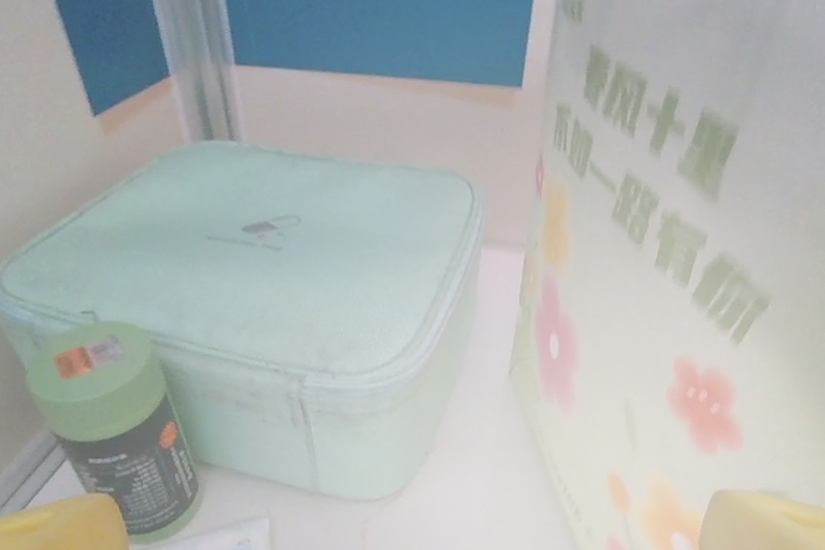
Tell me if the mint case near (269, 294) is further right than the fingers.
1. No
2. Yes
1
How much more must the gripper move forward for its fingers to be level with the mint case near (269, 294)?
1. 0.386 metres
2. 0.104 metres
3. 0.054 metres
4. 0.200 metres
4
